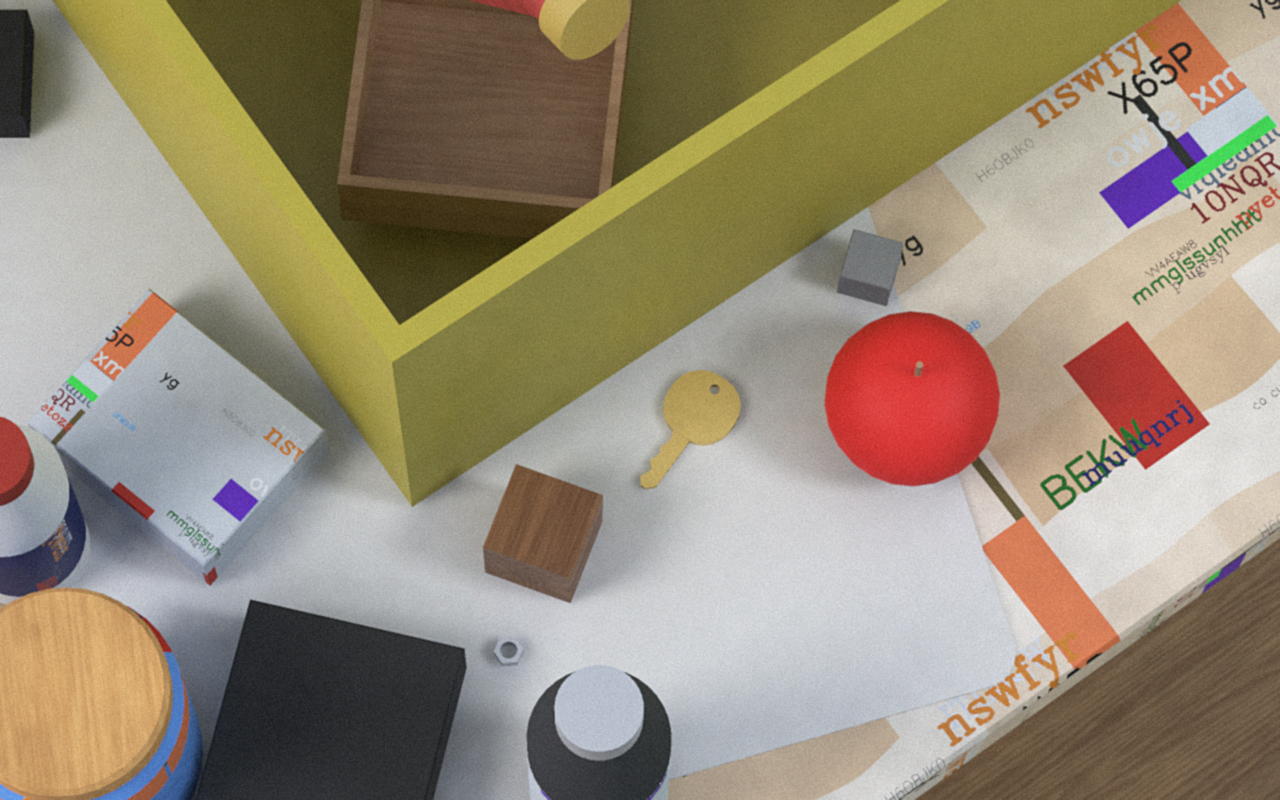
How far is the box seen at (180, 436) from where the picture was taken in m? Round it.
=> 1.6 m.
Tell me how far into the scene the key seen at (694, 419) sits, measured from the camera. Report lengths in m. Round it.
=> 1.6 m.
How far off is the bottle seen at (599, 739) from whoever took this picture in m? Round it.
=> 1.5 m.
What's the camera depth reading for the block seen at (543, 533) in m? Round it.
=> 1.6 m.
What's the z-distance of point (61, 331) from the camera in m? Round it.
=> 1.6 m.
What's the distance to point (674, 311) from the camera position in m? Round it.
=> 1.6 m.
